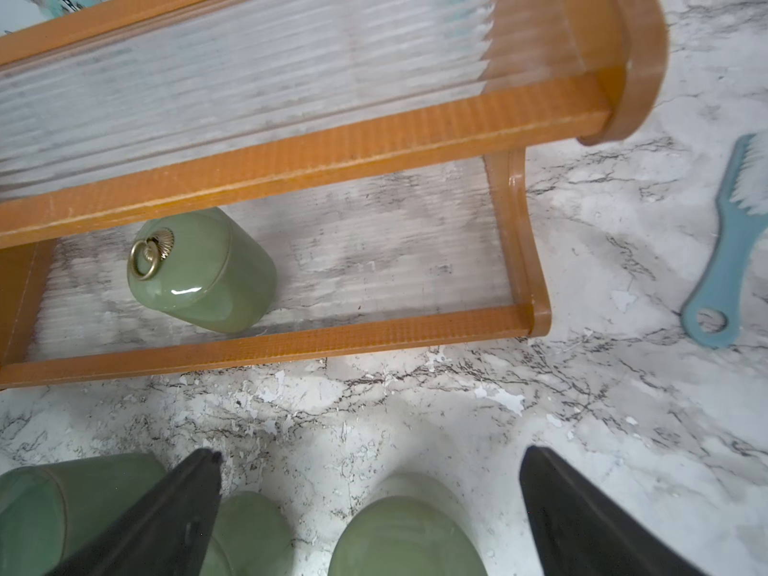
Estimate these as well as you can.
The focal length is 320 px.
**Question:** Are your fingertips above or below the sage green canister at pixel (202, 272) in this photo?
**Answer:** below

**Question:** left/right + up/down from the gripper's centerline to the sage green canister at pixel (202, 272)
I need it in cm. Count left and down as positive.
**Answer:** 9.9, -0.7

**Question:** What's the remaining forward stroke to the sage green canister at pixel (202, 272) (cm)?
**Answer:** 11.4

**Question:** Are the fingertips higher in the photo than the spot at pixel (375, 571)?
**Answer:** yes

